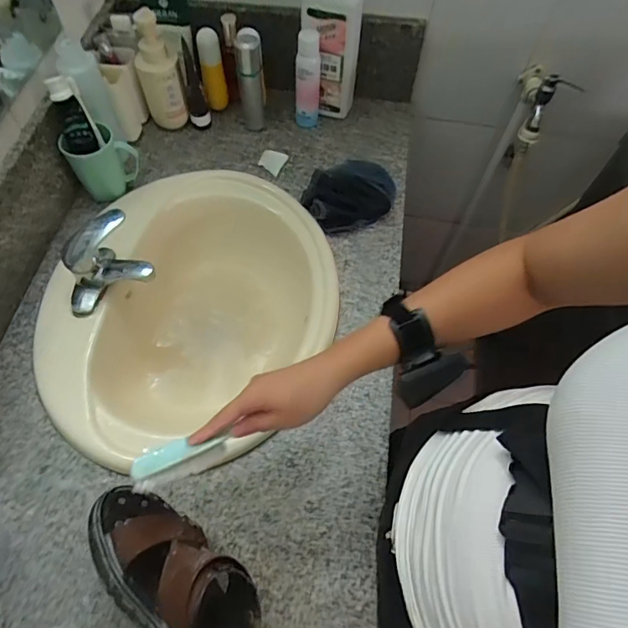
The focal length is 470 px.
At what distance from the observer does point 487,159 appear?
1.160 m

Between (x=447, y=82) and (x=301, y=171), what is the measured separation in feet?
1.118

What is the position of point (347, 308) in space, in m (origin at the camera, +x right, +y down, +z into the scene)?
(0.053, -0.008, 0.734)

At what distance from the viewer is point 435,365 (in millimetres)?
454

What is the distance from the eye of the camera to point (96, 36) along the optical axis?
31.45 inches

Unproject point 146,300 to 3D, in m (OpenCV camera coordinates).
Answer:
(-0.284, -0.023, 0.777)

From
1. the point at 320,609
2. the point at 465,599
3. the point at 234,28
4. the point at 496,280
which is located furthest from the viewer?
the point at 234,28

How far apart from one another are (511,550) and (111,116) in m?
0.845

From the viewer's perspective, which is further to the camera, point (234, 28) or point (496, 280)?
point (234, 28)

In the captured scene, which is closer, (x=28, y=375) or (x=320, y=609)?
(x=320, y=609)

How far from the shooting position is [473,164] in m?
1.169

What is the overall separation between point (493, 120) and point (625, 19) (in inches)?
10.15

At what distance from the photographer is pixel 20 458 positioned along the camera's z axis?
0.599 metres

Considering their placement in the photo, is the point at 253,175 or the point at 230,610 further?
the point at 253,175

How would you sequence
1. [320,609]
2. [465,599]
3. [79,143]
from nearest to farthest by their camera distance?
1. [465,599]
2. [320,609]
3. [79,143]

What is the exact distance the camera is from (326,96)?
0.892m

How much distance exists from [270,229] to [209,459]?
1.515 ft

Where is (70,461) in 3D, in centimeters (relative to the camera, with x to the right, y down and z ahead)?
(-32.4, 19.7, 60.1)

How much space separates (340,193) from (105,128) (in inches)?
15.61

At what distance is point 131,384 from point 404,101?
0.766 metres

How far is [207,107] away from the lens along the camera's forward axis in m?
0.890

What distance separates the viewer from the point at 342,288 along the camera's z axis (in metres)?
0.748

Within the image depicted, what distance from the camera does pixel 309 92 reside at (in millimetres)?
864
